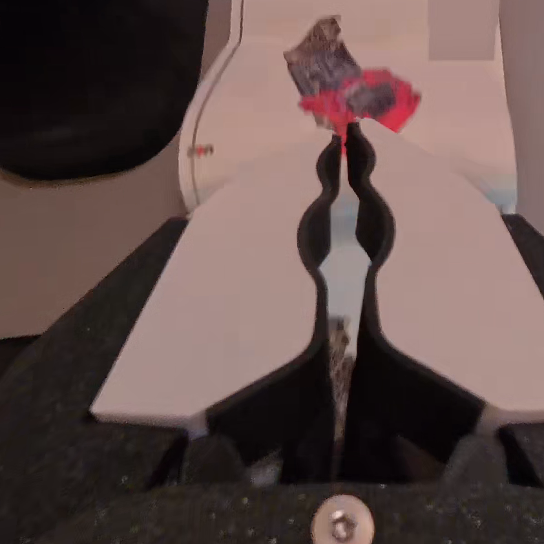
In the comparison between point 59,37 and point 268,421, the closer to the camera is point 268,421.
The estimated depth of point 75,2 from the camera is 28 cm.
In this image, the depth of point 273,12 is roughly 24 cm.
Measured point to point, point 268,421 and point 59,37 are 27 cm apart.
